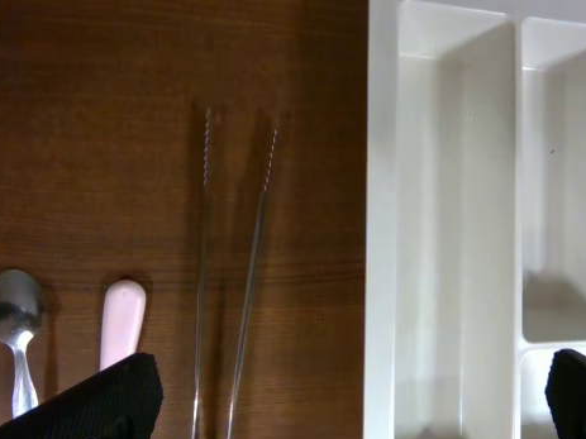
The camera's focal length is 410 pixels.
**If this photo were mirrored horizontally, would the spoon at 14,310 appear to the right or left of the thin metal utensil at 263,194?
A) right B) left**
A

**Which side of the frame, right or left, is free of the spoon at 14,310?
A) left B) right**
B

